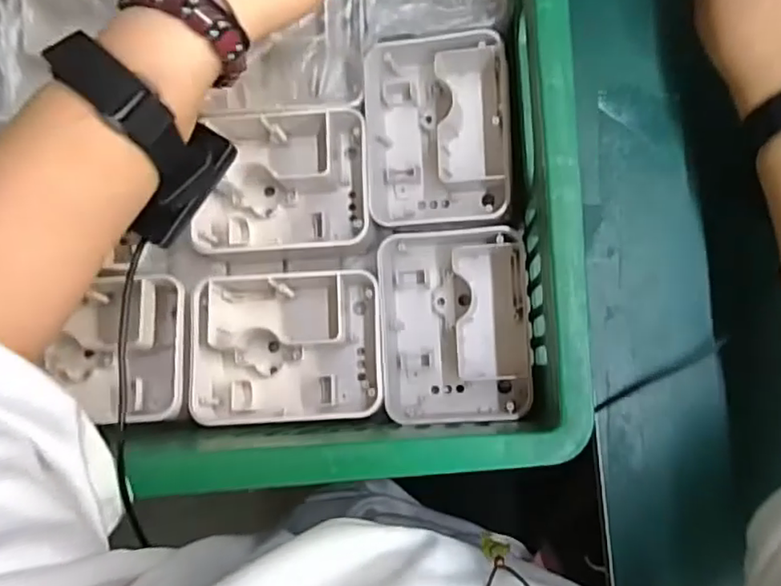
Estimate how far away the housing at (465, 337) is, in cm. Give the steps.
Opposite edges: (455, 229), (455, 422)
True size ≈ 13.6 cm
Size in pixels = 422 − 229 = 193 px
Focal length ≈ 610 px
Distance = focal length × true size / size in pixels = 610 × 13.6 / 193 = 43.0 cm
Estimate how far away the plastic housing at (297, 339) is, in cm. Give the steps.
Opposite edges: (190, 351), (380, 350)
True size ≈ 13.2 cm
Size in pixels = √((380 − 190)² + (351 − 350)²) = 190 px
Distance = focal length × true size / size in pixels = 610 × 13.2 / 190 = 42.4 cm
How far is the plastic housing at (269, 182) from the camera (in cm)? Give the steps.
Opposite edges: (190, 225), (372, 225)
True size ≈ 13.3 cm
Size in pixels = 372 − 190 = 182 px
Distance = focal length × true size / size in pixels = 610 × 13.3 / 182 = 44.6 cm
